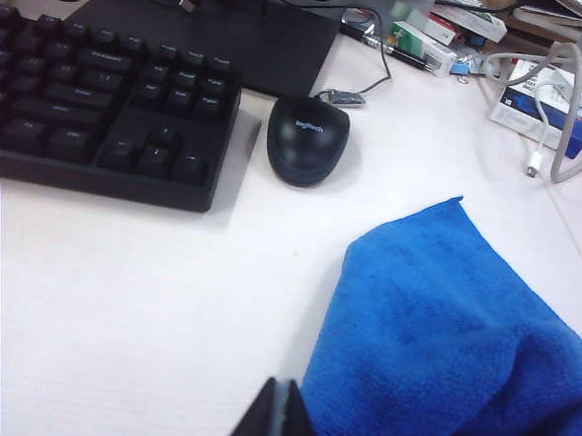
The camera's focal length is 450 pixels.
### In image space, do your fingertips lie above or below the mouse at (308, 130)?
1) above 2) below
2

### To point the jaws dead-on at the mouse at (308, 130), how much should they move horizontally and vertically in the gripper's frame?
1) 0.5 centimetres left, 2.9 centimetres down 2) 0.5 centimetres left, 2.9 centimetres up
1

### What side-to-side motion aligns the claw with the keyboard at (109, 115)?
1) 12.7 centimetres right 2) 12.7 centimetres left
2

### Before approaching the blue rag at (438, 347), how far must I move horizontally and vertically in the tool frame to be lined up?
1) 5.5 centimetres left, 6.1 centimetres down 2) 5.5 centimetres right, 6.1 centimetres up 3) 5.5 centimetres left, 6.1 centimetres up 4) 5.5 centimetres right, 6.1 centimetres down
4

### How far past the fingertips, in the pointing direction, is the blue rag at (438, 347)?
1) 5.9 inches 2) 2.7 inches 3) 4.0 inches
2

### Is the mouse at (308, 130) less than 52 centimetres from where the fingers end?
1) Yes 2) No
1

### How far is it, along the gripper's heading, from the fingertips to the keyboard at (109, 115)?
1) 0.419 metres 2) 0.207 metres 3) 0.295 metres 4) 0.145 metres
2

